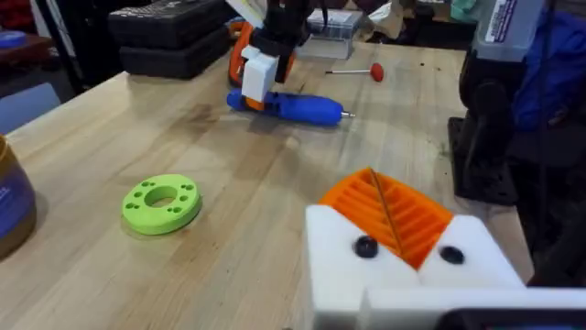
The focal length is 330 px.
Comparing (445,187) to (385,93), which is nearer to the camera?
(445,187)

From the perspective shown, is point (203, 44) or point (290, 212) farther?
point (203, 44)

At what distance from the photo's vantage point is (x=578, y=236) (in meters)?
0.240

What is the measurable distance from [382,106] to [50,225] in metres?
0.535

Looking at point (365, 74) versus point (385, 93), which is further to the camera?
point (365, 74)

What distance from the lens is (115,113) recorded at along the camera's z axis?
0.607 meters

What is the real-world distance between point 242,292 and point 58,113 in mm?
526

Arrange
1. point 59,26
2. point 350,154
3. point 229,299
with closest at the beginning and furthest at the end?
point 229,299, point 350,154, point 59,26

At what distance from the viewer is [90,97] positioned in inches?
25.83

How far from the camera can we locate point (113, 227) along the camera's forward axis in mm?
384

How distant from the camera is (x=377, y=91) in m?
0.672

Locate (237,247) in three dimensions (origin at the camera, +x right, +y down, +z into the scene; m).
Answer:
(-0.057, 0.085, 0.360)

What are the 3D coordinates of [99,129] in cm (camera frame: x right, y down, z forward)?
(-32.1, -6.5, 56.0)

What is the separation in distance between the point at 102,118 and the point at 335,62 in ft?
1.682

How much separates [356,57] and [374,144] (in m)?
0.394

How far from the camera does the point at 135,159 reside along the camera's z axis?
0.489m

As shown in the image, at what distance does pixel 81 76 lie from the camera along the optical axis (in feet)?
7.835

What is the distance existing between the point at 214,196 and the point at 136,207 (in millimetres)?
91

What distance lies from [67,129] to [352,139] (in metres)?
0.475

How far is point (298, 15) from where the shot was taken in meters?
0.451

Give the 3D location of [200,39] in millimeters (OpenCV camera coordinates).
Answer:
(-201, -288, 748)

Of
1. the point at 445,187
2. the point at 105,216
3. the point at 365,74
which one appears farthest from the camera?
the point at 365,74

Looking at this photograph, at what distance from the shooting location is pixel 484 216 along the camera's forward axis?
393mm
